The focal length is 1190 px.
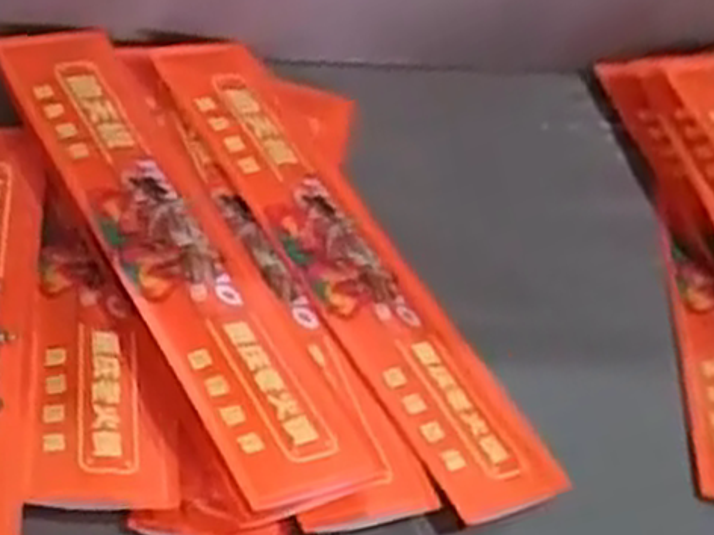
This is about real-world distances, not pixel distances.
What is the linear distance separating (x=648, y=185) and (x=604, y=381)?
155mm

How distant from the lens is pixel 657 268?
2.480 ft

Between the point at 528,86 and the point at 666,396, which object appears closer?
the point at 666,396

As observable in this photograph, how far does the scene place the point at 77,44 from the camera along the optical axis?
70.9cm

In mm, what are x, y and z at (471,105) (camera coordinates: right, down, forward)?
(69, -104, 816)

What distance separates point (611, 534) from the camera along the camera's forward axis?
64.3 centimetres

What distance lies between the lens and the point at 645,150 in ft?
2.666

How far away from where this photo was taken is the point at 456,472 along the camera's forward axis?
606 millimetres

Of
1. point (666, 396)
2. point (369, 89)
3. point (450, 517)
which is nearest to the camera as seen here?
point (450, 517)

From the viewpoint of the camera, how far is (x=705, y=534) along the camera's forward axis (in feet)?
2.124

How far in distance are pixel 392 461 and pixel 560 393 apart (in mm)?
155

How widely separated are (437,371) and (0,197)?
25.0 cm

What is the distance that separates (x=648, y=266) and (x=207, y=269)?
0.281 metres

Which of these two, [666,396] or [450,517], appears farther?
[666,396]

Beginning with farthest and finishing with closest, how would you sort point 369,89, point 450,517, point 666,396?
point 369,89 → point 666,396 → point 450,517

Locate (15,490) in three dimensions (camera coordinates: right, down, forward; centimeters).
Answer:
(-15.3, 10.1, 51.9)

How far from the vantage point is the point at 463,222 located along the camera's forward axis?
2.572ft

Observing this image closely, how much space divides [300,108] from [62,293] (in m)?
0.213

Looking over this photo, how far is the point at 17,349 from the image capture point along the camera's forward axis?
0.575 m

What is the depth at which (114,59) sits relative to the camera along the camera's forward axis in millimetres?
722

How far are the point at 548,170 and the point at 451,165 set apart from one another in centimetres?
5.9

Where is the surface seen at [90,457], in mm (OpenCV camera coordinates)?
(-122, 88, 536)
